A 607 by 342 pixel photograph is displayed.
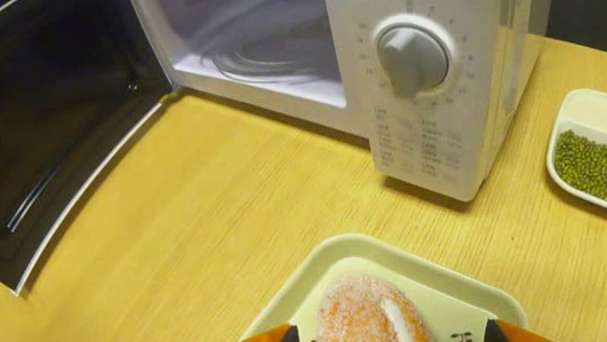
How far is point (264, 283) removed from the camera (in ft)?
0.725

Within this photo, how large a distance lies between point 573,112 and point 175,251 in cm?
35.0

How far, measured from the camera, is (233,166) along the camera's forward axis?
0.308 metres

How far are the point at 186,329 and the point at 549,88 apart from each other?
1.256ft

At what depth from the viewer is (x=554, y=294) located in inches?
6.25

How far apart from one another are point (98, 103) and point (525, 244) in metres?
0.425

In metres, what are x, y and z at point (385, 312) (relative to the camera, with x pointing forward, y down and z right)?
(0.156, 0.076, 0.036)

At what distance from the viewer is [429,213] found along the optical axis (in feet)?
0.735

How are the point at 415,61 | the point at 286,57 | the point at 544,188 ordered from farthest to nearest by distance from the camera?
the point at 286,57 > the point at 544,188 > the point at 415,61

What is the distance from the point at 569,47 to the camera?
0.328 m

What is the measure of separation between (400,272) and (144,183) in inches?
10.07

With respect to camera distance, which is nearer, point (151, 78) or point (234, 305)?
point (234, 305)

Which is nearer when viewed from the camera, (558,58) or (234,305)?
(234,305)

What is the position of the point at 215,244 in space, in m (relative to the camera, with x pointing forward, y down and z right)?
(0.255, 0.059, -0.066)

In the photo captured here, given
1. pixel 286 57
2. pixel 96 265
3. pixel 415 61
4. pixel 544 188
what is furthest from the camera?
pixel 286 57

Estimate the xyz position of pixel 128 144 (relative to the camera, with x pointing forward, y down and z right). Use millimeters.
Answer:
(382, -34, -203)

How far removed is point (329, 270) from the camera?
0.701 ft

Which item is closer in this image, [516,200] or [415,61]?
[415,61]

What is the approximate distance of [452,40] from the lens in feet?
0.440

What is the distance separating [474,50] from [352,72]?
7.6 cm

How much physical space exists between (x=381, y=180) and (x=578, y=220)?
0.143m

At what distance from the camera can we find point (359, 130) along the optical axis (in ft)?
0.867

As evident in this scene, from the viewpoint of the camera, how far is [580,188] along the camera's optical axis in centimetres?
18.9
